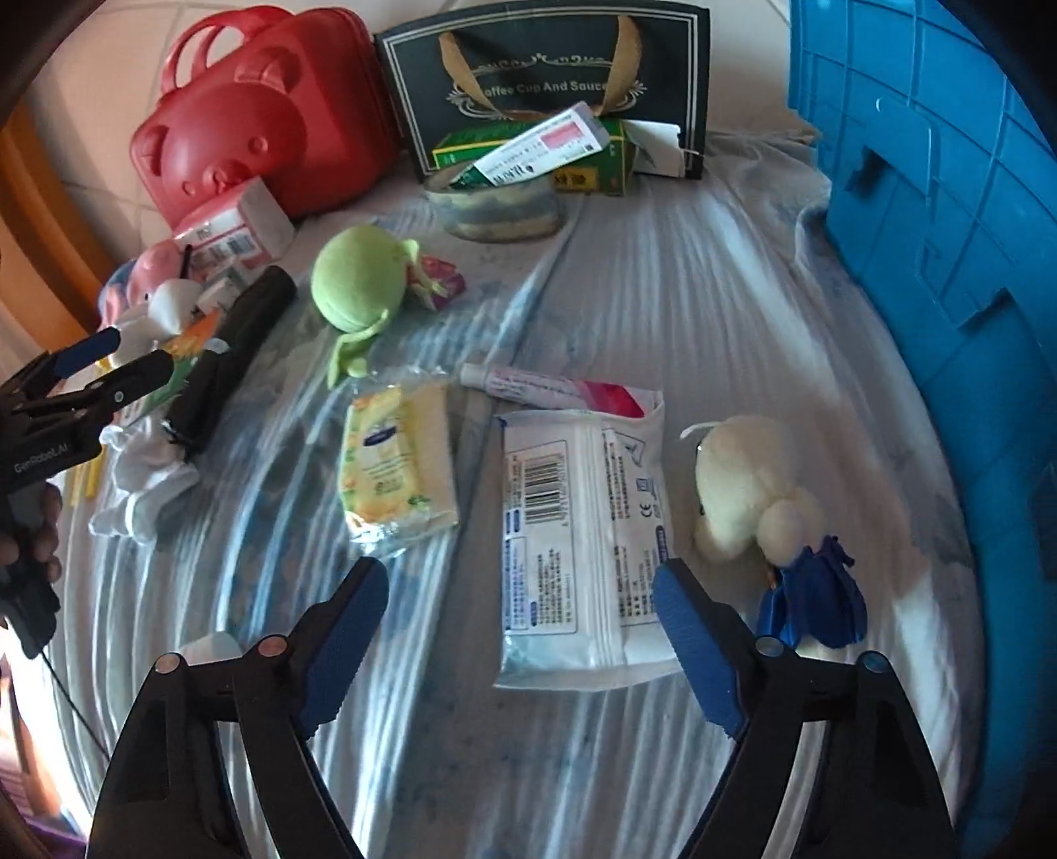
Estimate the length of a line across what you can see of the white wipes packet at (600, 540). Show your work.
Actual span ≈ 6.4 cm
Edges: (502, 540), (675, 540)
Apparent span = 675 - 502 = 173 px
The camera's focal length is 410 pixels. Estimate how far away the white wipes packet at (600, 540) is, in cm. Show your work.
Distance = focal length · actual span / apparent span = 410 · 6.4 / 173 = 15.2 cm
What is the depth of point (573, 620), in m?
0.128
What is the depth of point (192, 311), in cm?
25.5
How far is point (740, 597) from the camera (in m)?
0.136
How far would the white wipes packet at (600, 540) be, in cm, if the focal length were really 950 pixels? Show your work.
Distance = focal length · actual span / apparent span = 950 · 6.4 / 173 = 35.1 cm
